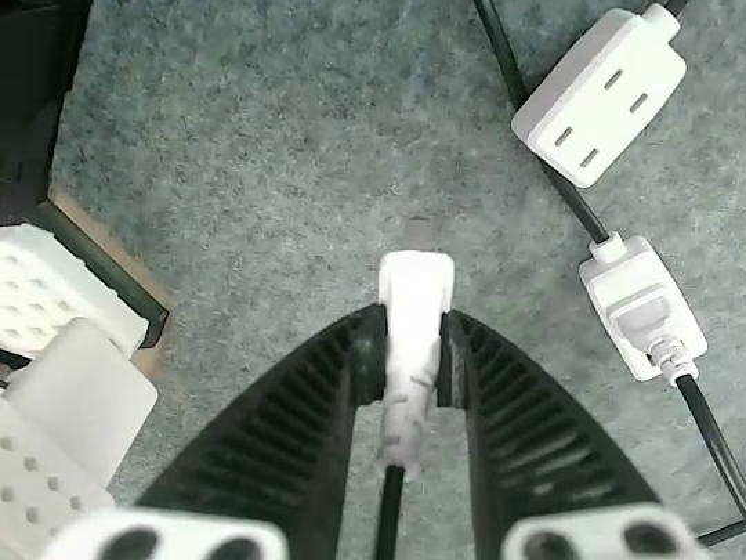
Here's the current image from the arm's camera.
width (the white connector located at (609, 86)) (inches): 1.3
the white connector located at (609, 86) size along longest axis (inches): 2.3
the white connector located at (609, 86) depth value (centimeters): 18.6
